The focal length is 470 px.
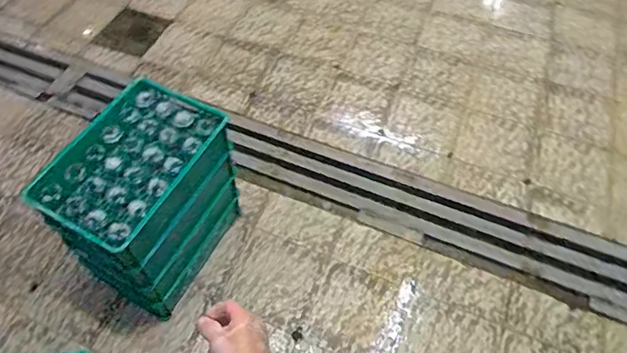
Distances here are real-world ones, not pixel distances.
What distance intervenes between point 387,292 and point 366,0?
1632mm

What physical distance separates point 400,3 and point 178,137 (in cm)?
171.9

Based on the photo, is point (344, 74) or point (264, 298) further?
point (344, 74)

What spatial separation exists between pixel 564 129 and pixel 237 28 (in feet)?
5.171

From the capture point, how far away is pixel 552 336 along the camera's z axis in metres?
1.629

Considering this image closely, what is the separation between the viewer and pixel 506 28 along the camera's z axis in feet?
8.181

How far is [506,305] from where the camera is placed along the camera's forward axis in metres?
1.665

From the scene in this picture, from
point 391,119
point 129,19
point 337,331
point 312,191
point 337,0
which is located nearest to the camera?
point 337,331

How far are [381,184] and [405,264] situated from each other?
333 millimetres

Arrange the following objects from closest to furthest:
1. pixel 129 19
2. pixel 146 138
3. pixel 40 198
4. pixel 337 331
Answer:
pixel 40 198, pixel 146 138, pixel 337 331, pixel 129 19

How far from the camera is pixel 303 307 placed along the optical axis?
63.07 inches

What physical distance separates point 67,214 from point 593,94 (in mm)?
2211

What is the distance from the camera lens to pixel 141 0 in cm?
239.9

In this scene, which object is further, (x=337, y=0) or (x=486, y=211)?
(x=337, y=0)

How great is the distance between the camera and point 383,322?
1594 mm

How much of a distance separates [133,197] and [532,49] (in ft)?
6.803

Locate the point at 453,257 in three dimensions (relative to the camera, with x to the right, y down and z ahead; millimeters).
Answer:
(499, 287, 1744)

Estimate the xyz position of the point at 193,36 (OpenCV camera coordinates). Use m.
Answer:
(-0.595, -0.695, 2.273)

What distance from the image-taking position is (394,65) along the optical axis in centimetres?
226.6

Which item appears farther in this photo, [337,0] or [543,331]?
[337,0]

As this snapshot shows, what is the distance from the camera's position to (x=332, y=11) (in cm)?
249.1

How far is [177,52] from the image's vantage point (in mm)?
2223

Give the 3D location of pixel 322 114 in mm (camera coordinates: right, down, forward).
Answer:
(37, -272, 2064)
